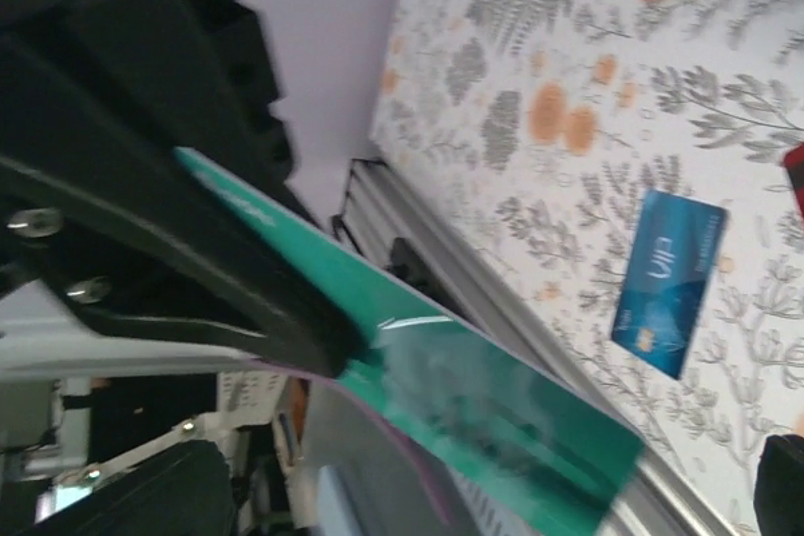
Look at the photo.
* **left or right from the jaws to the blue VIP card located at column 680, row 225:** right
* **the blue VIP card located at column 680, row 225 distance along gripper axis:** 0.194 metres
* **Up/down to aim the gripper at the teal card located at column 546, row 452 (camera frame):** up
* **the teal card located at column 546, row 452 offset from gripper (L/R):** 0.007 metres right
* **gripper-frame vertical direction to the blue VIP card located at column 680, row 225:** down
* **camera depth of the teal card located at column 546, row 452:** 0.083 metres
